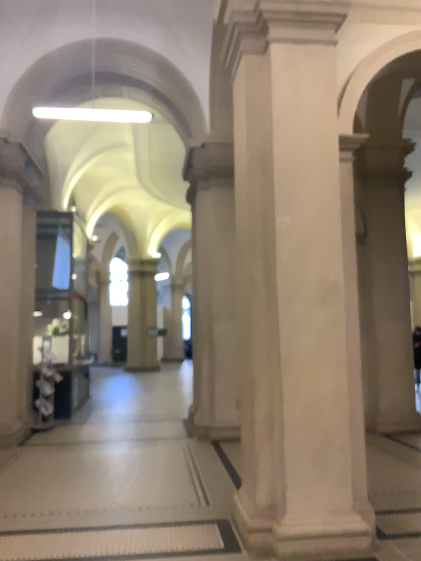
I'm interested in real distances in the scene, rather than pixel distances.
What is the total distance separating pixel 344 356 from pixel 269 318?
0.69 m

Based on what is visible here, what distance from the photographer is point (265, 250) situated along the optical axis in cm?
404

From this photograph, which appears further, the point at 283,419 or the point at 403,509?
the point at 403,509

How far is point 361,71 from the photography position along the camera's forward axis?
14.1ft

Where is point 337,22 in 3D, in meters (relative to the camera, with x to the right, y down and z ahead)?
(1.06, -2.14, 4.18)

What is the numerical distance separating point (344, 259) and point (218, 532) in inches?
93.6

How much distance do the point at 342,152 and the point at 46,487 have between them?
4.18 meters

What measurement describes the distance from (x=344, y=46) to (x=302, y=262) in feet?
6.54

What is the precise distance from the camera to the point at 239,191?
4478 mm

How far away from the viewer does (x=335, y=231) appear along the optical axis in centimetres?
404

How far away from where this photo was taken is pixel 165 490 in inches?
193

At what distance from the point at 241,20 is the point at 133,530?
432 cm

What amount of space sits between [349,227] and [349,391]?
133cm

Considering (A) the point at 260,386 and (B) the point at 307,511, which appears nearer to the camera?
(B) the point at 307,511

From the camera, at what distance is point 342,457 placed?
3944 millimetres

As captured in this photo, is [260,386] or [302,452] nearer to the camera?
[302,452]

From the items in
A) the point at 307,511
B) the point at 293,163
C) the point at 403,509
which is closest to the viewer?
the point at 307,511

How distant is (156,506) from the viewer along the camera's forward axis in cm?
450

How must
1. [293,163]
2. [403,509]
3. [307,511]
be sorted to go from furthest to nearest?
[403,509] → [293,163] → [307,511]

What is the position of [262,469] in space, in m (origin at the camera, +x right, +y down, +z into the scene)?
(0.41, 1.47, 3.97)

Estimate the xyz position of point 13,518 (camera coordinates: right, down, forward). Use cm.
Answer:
(-166, 200, 426)

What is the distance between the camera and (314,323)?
3917 mm

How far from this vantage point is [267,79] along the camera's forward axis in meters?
4.06
